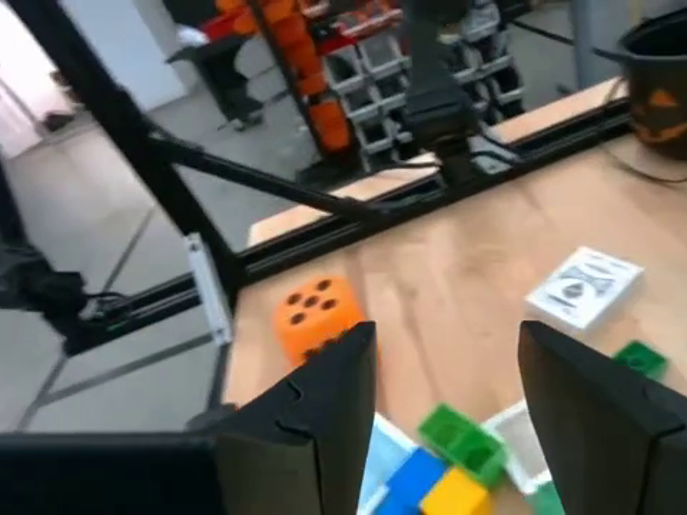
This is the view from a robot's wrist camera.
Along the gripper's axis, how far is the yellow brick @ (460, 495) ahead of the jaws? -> roughly 140 millimeters
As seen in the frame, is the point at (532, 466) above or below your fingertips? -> below
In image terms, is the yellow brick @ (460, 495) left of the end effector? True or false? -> false
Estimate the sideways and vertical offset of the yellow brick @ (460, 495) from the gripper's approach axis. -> 28 millimeters right, then 204 millimeters down
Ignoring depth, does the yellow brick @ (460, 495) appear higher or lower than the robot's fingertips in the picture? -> lower
